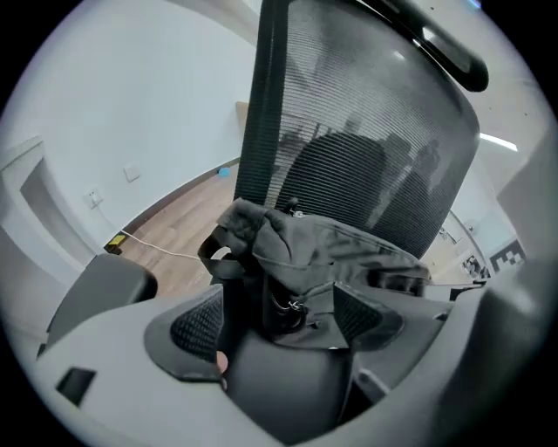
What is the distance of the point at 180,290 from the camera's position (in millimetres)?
561

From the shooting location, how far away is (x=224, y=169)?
51.62 inches

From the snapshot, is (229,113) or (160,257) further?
(229,113)

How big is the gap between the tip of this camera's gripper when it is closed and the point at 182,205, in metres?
1.18

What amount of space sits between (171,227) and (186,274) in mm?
395

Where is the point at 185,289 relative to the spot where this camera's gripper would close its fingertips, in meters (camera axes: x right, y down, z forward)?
(-0.511, 0.314, 0.464)

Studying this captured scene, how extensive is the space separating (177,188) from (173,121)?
0.54 metres

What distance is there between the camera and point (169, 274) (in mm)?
593

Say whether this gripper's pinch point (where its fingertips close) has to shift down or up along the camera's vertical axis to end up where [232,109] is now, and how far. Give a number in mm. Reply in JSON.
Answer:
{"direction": "up", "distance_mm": 1097}

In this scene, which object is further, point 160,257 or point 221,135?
point 221,135

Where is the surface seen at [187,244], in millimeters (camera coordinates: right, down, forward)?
(-600, 149, 753)

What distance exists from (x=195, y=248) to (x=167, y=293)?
317 mm

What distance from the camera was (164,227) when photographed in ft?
2.55

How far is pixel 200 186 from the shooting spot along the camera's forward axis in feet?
3.79

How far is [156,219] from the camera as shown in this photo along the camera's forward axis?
0.79 metres

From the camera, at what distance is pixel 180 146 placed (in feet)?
2.48

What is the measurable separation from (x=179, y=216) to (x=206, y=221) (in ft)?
0.77

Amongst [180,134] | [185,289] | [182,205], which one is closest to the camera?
[185,289]

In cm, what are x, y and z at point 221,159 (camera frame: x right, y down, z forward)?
(-60.7, -65.1, 124.5)

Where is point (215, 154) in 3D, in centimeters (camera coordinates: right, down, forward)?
(-61.9, -65.1, 114.1)

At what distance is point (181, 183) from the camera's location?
0.96m

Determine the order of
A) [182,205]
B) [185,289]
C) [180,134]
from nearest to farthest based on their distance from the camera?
[185,289]
[180,134]
[182,205]

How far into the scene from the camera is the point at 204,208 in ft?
3.24

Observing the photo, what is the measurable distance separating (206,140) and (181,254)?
36.53 inches

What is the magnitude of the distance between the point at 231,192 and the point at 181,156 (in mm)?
523
